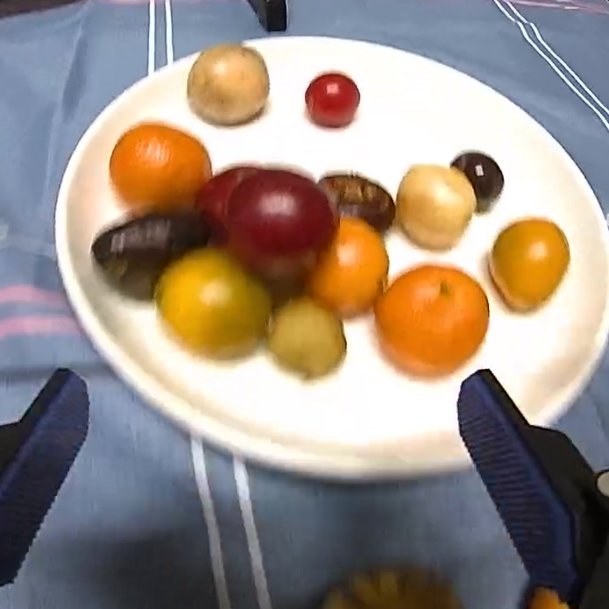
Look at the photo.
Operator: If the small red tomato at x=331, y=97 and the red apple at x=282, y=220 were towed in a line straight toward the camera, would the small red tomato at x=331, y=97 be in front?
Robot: no
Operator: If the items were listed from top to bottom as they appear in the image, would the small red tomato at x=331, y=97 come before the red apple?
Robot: yes
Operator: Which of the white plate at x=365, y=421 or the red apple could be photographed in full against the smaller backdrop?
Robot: the red apple
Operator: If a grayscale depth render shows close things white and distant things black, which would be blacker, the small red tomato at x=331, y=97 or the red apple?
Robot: the small red tomato
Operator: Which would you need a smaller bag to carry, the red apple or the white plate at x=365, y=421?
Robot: the red apple
